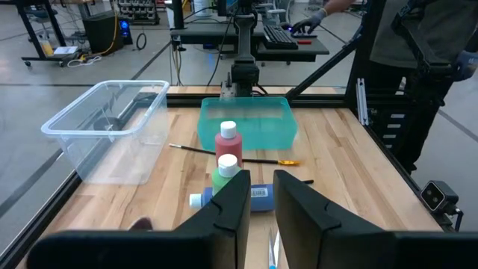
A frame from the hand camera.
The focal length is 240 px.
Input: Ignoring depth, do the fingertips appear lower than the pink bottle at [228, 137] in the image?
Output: yes
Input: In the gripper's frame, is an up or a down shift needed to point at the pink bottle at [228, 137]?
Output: down
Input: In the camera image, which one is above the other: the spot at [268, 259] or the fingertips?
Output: the fingertips
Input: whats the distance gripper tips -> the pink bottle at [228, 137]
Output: roughly 31.6 cm
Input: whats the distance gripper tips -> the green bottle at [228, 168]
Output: roughly 22.7 cm
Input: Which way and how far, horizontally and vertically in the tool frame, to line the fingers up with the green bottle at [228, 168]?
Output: left 2.8 cm; down 9.9 cm
